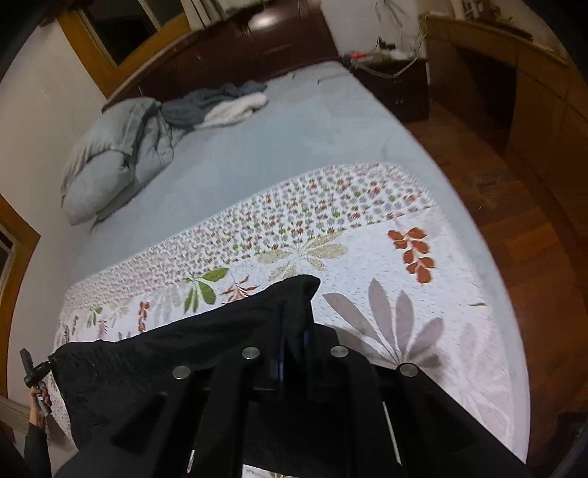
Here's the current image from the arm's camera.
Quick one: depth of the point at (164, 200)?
approximately 72.2 cm

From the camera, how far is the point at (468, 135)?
approximately 96.1 cm

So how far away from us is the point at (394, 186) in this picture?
approximately 36.0 cm

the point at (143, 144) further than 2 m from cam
no

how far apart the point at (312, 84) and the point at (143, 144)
approximately 86.7 cm

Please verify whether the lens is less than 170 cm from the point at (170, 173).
yes

